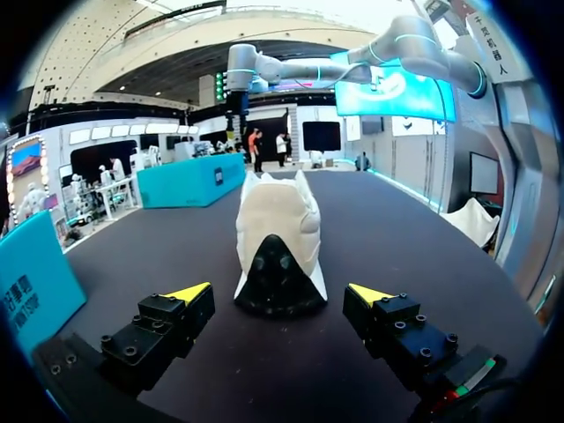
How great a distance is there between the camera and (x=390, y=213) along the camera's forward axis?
0.383 metres

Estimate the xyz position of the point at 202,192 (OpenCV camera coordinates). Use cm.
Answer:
(-22.3, -6.6, 49.7)

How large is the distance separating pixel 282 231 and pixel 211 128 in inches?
308.27

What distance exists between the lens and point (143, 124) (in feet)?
16.646

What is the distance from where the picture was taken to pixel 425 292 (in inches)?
6.12

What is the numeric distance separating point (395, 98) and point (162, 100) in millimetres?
8795

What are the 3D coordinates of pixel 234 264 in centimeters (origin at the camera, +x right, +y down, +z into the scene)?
(-6.3, 6.8, 24.6)

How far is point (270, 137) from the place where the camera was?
6832mm

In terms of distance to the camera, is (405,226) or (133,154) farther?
(133,154)

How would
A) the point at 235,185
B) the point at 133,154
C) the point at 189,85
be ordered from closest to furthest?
the point at 235,185 < the point at 133,154 < the point at 189,85

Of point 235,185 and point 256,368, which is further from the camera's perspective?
point 235,185

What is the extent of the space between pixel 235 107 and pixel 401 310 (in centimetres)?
71.5

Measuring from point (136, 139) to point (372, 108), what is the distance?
714.1 cm

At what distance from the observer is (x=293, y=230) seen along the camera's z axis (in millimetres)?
139

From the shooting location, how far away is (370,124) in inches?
194.76

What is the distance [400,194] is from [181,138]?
26.518 feet

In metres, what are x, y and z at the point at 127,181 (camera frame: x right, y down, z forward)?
(-4.125, -0.911, 3.714)

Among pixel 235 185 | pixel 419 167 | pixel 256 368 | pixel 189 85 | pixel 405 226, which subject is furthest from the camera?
pixel 189 85

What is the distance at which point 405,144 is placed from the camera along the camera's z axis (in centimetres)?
348.9

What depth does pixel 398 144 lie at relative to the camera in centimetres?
377.8

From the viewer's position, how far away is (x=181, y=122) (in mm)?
6618

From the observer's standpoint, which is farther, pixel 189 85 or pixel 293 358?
pixel 189 85

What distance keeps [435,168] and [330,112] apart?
193.85 inches
